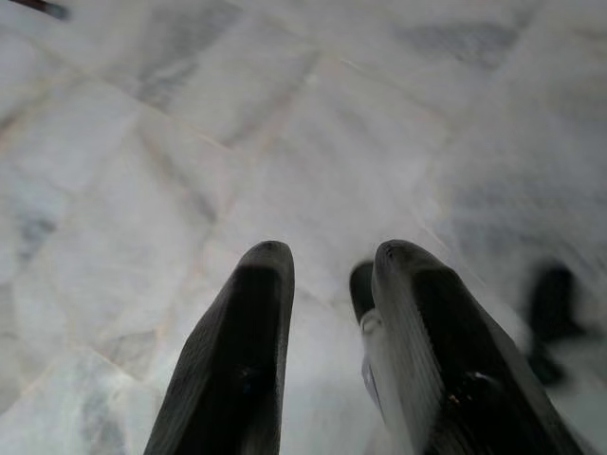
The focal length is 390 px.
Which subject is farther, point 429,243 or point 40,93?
point 40,93

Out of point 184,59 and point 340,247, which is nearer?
point 340,247

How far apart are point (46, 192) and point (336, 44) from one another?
26.26 inches

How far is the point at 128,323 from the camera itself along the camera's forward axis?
71.8cm

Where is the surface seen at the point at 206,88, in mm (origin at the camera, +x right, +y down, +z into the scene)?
(-196, -273, 758)

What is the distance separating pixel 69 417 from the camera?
0.72 m

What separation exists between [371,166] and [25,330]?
743 millimetres

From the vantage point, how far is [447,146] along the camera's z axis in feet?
2.16

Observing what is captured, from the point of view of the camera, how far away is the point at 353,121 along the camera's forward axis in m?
0.69

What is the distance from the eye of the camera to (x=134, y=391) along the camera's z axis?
2.309ft

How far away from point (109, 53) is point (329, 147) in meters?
0.52

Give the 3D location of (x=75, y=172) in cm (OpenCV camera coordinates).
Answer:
(-48.0, -11.3, 80.1)

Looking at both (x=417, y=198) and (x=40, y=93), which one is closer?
(x=417, y=198)

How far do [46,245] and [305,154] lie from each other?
56.6 centimetres

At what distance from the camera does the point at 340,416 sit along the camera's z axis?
635 mm

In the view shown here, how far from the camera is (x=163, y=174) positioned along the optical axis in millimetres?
747

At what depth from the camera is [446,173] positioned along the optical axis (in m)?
0.65

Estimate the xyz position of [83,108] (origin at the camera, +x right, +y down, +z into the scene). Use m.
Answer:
(-0.468, -0.250, 0.810)

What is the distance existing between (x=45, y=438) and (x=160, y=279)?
14.87 inches

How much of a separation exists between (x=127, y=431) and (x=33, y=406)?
0.668ft

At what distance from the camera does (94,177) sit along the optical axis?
0.79m
